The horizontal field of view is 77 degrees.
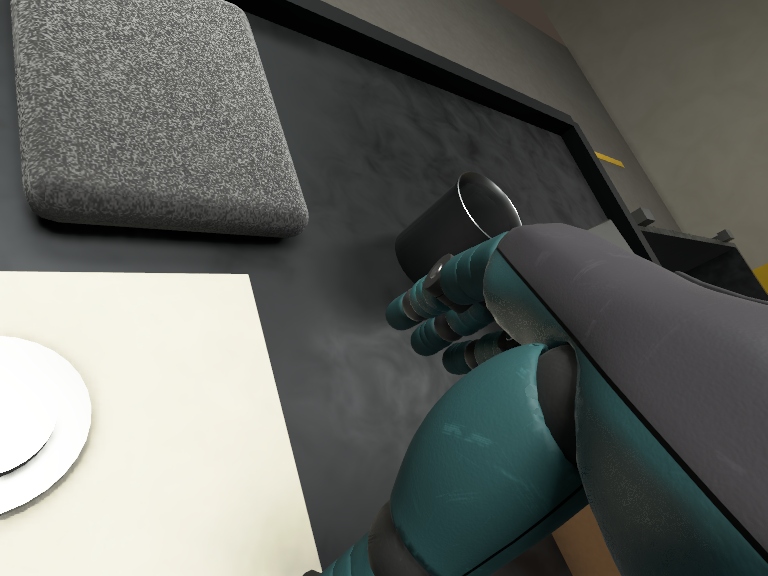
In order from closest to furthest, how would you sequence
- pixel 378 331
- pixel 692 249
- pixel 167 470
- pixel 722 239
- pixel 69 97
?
pixel 167 470 → pixel 69 97 → pixel 378 331 → pixel 692 249 → pixel 722 239

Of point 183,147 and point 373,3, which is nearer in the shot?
point 183,147

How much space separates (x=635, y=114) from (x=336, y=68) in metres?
5.353

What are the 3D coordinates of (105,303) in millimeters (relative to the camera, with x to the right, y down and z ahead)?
(-194, 11, 336)

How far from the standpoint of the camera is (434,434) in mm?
88

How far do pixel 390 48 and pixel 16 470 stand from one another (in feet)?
2.276

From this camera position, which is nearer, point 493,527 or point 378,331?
point 493,527

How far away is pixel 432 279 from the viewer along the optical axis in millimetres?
170

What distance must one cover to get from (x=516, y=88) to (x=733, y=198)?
2358 mm

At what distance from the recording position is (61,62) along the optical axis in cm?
36.4

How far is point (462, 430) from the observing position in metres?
0.083

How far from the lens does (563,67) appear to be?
5045 mm

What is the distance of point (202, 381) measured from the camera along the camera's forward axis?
0.351 meters

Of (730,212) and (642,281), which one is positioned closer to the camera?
(642,281)

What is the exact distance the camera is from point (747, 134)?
433.7 cm

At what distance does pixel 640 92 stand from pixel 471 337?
18.154 feet

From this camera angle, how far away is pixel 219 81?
0.458 metres

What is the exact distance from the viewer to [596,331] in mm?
76

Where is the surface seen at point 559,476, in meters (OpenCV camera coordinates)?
(0.028, 0.030, 0.076)

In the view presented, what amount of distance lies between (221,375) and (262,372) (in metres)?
0.033

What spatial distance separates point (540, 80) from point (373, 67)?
4.128 metres

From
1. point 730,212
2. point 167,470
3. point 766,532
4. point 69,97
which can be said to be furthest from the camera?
point 730,212

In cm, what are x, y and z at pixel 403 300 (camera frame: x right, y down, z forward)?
(0.8, 0.5, 19.2)
